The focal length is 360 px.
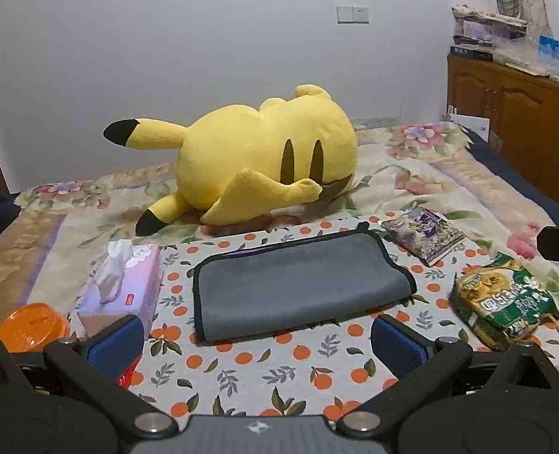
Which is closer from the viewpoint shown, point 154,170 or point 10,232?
point 10,232

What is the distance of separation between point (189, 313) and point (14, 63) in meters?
1.728

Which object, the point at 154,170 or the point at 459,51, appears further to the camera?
the point at 459,51

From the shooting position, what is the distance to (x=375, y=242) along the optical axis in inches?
22.42

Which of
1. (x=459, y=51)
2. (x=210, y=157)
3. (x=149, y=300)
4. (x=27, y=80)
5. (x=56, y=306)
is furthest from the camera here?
(x=459, y=51)

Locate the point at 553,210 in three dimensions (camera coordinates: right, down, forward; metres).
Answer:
(0.689, -0.047, 0.689)

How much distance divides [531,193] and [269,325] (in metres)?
0.788

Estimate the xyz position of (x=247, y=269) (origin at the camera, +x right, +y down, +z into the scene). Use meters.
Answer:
(-0.049, 0.065, 0.545)

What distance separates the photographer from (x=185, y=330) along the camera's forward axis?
44.6cm

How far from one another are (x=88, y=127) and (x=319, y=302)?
5.270 ft

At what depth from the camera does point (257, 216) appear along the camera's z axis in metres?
0.679

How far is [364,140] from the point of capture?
3.442 feet

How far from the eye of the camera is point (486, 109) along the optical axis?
1.524 metres

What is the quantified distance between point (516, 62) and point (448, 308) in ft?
4.770

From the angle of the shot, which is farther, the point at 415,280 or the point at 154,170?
the point at 154,170

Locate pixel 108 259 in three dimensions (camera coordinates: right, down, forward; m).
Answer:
(-0.213, 0.039, 0.402)

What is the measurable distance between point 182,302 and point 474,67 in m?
1.817

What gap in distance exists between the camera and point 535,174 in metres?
1.269

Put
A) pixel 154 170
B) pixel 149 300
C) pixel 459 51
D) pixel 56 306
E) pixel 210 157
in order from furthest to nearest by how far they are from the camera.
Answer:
1. pixel 459 51
2. pixel 154 170
3. pixel 210 157
4. pixel 56 306
5. pixel 149 300

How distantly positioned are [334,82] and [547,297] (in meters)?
1.561

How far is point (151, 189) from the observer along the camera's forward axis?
2.926 ft

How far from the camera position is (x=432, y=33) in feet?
5.335

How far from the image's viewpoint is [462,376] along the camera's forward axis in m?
0.086
